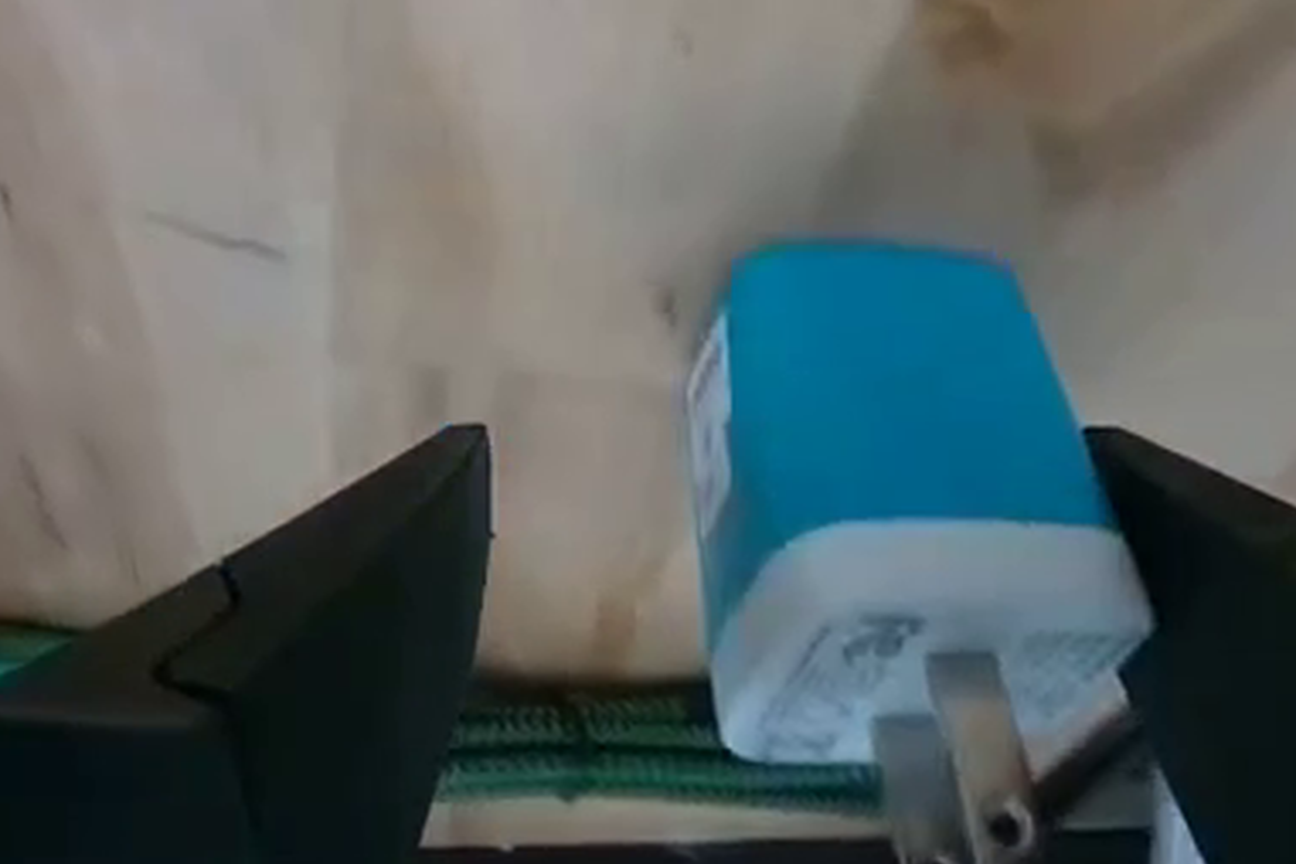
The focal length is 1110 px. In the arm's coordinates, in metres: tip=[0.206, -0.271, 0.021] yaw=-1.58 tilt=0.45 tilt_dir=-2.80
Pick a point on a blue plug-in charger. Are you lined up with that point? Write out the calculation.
Blue plug-in charger: pixel (889, 481)
Spot straight below the gripper: (788, 474)
Offset right in the image ≈ 0.003 m
Offset up in the image ≈ 0.020 m
Image right, in the arm's axes = (cos(yaw), sin(yaw)) = (cos(-1.58), sin(-1.58)) = (-0.009, -1.000)
Image up, in the arm's axes = (-sin(yaw), cos(yaw)) = (1.000, -0.009)
Move = offset right × image right + offset up × image up = 0.003 × (-0.009, -1.000) + 0.020 × (1.000, -0.009) = (0.020, -0.003) m
Target = tip + move = (0.206, -0.271) + (0.020, -0.003) = (0.226, -0.274) m
Distance to move = √(0.020² + (-0.003)²) = 0.02022 m
Lined up (within 0.02 m)? 0.02022 ≥ 0.02, so no
